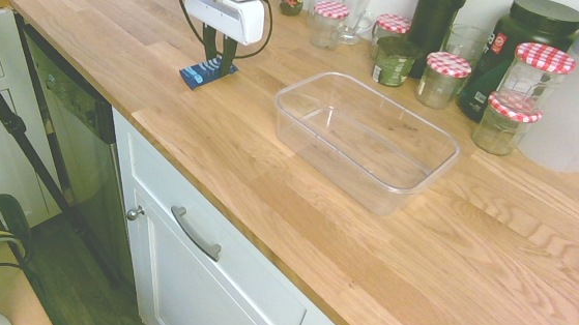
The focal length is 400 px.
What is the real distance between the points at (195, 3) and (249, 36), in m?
0.162
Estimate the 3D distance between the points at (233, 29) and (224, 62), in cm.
8.7
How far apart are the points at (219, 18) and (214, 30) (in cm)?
6.0
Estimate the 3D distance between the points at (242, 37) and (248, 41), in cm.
1.2
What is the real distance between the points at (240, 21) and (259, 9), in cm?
3.8
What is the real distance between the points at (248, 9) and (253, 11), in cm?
1.1
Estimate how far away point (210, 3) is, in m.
0.762
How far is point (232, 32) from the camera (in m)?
0.735
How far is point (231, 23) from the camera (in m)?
0.729
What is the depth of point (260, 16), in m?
0.706
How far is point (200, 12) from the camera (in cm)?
79.3
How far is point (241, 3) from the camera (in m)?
0.685
